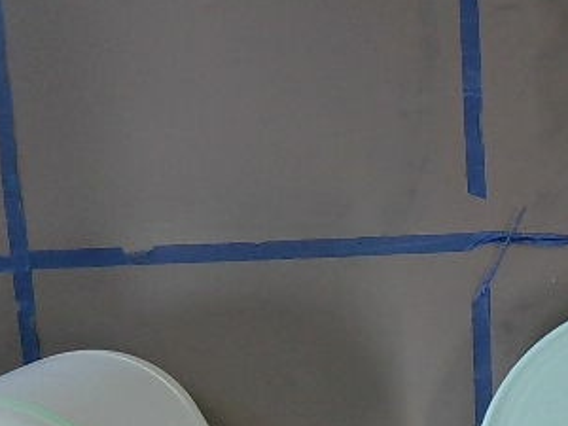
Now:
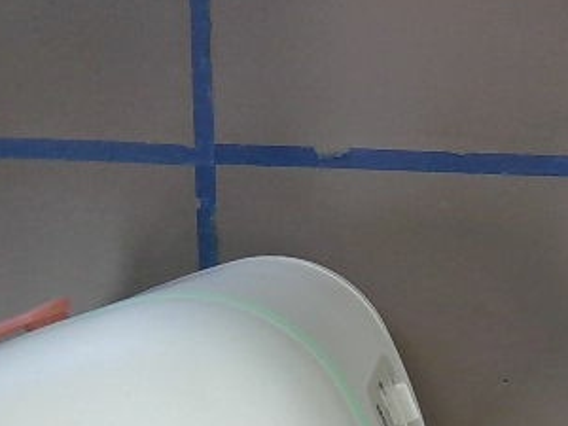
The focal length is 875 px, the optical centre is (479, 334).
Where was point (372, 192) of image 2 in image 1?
[178, 283]
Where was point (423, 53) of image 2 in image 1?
[212, 157]
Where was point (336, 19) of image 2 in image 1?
[130, 132]
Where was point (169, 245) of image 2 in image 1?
out of view
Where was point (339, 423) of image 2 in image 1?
out of view
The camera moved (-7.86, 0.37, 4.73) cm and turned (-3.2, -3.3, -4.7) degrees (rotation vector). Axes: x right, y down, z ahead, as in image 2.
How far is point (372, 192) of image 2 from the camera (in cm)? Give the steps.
Match in image 1: (178, 283)
Lens distortion: small
With the camera's turn undone = (178, 283) rotated by (3.2, 3.3, 4.7) degrees = (239, 213)
Parallax in x = 239 − 372 = -133 px
Pixels from centre = 239 − 479 = -240 px
Depth = (focal length × move right − pixels from centre × move ahead) ÷ parallax = (875 × (-7.86) − (-240) × 4.73) ÷ (-133) = (-6877.5 − (-1135.2)) ÷ (-133) = -5742.3 ÷ (-133) = 43.2 cm
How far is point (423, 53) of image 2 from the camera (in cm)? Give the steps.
Match in image 1: (212, 157)
Lens distortion: small
With the camera's turn undone = (212, 157) rotated by (3.2, 3.3, 4.7) degrees = (280, 89)
Parallax in x = 280 − 423 = -143 px
Pixels from centre = 280 − 479 = -199 px
Depth = (focal length × move right − pixels from centre × move ahead) ÷ parallax = (875 × (-7.86) − (-199) × 4.73) ÷ (-143) = (-6877.5 − (-941.27)) ÷ (-143) = -5936.23 ÷ (-143) = 41.5 cm
